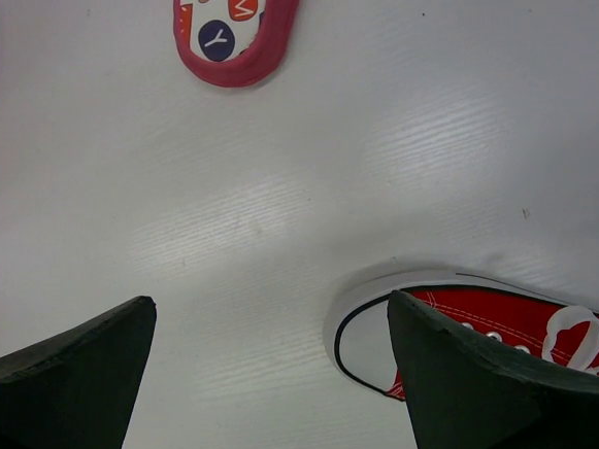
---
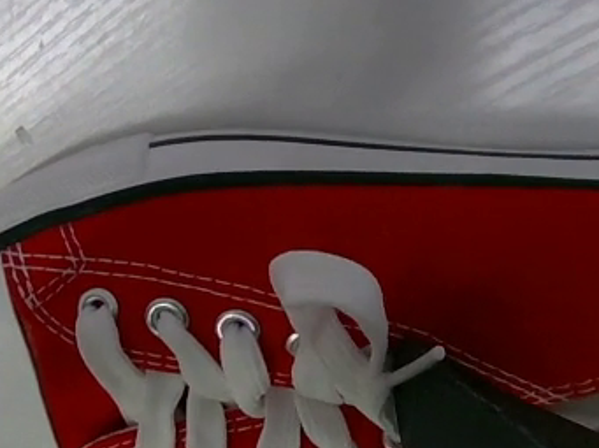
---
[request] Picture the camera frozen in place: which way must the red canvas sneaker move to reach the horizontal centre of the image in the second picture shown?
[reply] right
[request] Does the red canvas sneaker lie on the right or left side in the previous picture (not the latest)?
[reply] right
